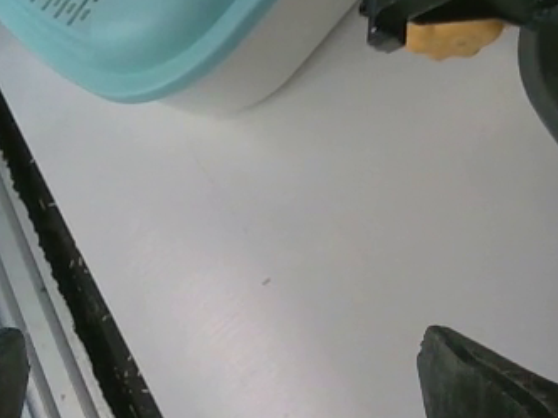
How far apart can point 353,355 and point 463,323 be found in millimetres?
58

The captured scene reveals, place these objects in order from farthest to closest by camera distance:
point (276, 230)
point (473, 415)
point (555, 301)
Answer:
point (276, 230) → point (555, 301) → point (473, 415)

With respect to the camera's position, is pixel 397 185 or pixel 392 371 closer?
pixel 392 371

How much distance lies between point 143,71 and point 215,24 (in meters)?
0.045

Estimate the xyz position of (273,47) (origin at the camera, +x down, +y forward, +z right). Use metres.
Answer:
(-0.086, 0.362, -0.004)

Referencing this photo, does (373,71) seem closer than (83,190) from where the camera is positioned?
Yes

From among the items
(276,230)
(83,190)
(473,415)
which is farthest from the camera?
(83,190)

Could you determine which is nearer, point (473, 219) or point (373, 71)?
point (473, 219)

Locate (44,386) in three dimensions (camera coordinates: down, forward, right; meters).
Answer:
(0.124, 0.438, -0.164)

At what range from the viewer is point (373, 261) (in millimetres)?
354

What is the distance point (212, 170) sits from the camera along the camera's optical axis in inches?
16.67

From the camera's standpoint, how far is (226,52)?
327 mm

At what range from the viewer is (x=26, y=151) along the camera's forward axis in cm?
53.6

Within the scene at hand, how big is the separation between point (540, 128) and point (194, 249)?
20.7 cm

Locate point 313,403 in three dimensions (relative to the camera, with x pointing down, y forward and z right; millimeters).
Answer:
(104, 345, 18)

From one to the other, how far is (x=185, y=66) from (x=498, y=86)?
0.524ft

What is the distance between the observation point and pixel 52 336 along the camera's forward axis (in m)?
0.445

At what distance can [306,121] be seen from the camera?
1.313 feet

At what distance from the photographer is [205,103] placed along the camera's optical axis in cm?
38.2

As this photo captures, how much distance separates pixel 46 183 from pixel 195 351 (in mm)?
215

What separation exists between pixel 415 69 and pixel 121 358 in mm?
254

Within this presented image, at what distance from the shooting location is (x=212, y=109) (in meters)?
0.397

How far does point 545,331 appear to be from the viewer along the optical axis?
30.5cm
